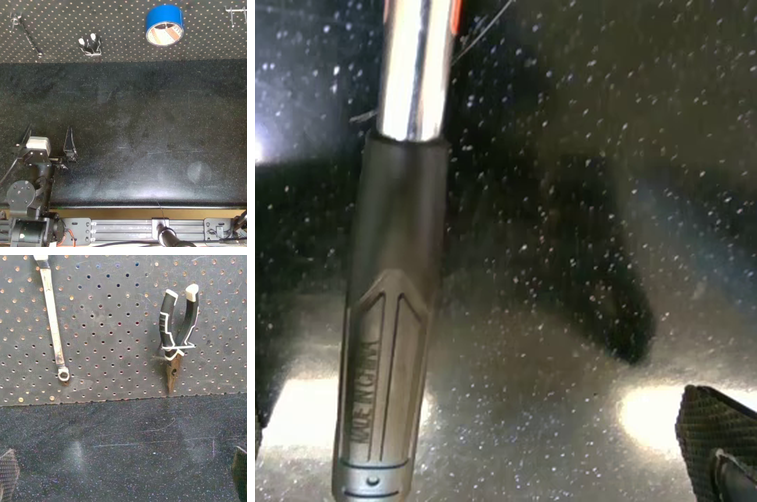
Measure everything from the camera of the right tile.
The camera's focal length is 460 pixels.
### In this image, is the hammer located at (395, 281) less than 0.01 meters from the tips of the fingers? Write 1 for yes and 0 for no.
0

